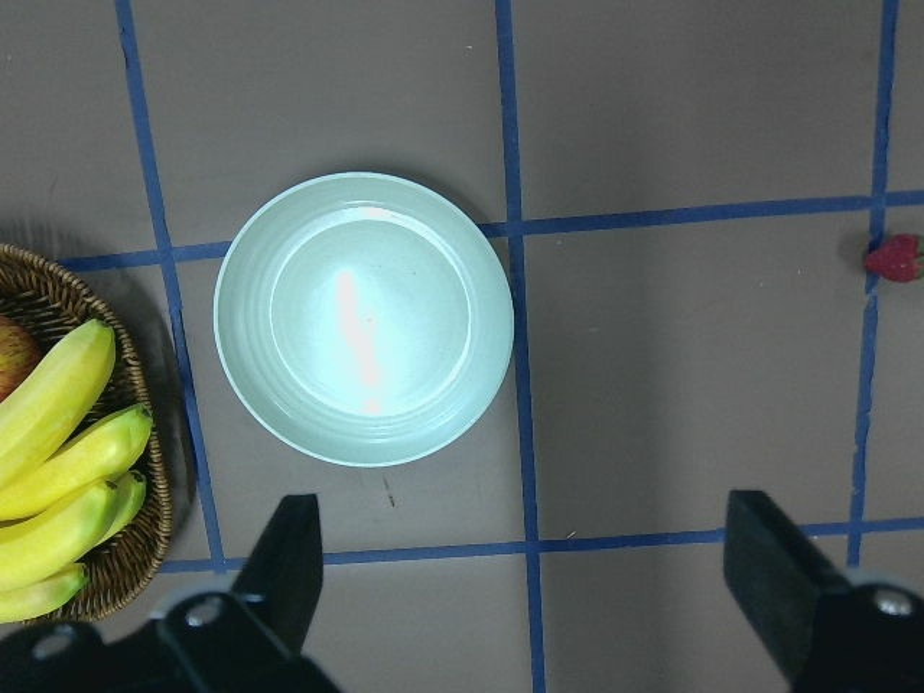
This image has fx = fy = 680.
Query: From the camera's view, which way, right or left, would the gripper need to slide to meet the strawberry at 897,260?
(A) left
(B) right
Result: B
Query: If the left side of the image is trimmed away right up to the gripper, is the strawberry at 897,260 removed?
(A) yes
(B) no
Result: B
